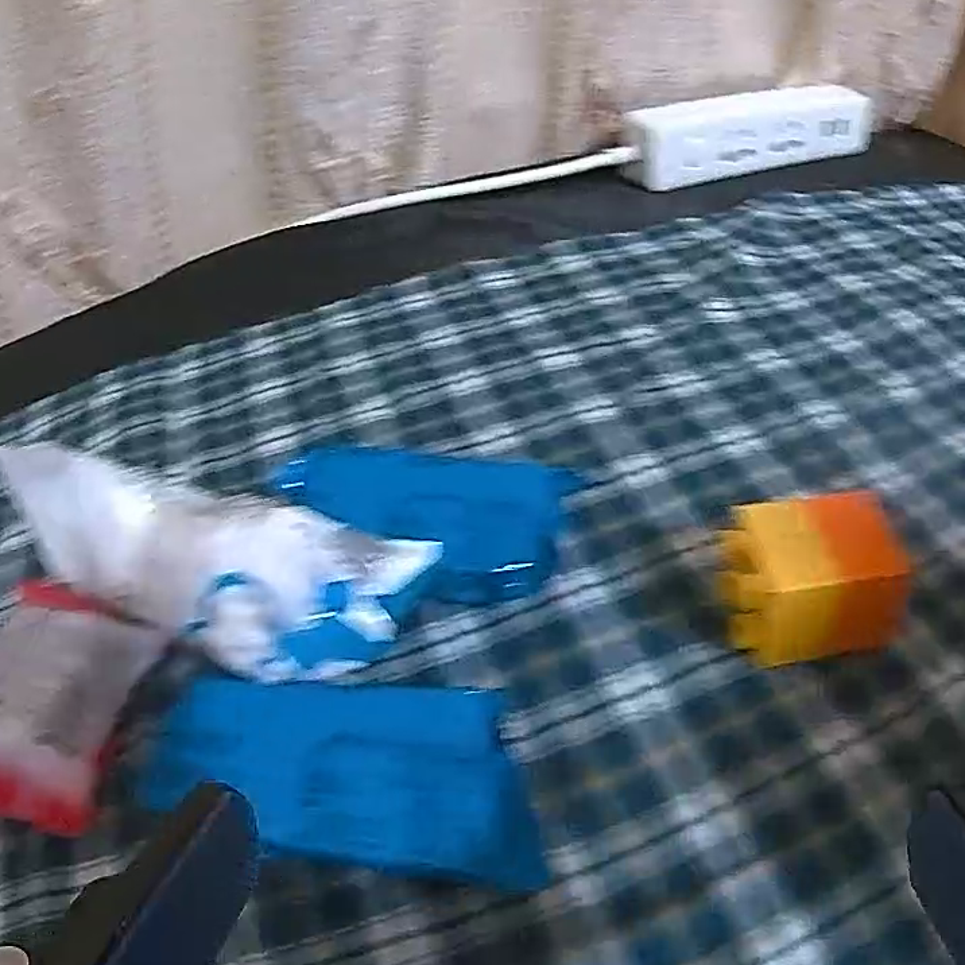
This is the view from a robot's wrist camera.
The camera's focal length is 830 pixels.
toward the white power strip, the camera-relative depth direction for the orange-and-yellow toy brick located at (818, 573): farther
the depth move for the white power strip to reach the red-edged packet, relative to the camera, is closer
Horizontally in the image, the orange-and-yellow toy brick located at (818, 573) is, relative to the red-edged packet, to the right.
